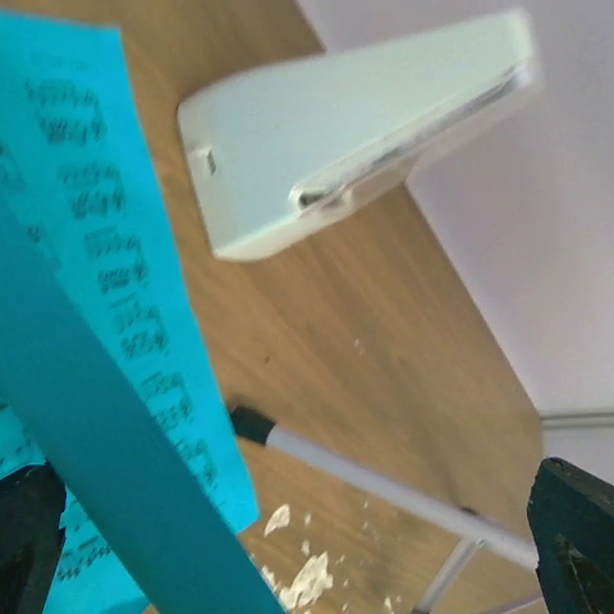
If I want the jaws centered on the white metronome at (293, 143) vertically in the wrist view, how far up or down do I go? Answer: 3.6 centimetres up.
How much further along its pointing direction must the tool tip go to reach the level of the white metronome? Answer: 22.3 centimetres.
